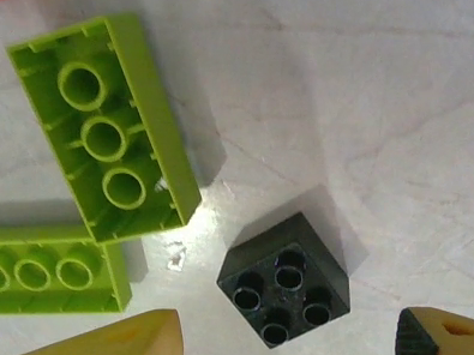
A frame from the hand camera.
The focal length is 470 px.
Q: If the camera swivels sideways, in which direction, left or right, is the lime-green lego at (89, 77) lost before it is ever centred?
a: left
b: right
A: b
Q: Sweeping across the picture rightward, which of the small black lego at (281, 277) or the lime-green lego at (89, 77) gets touched last?
a: the lime-green lego
b: the small black lego
A: b
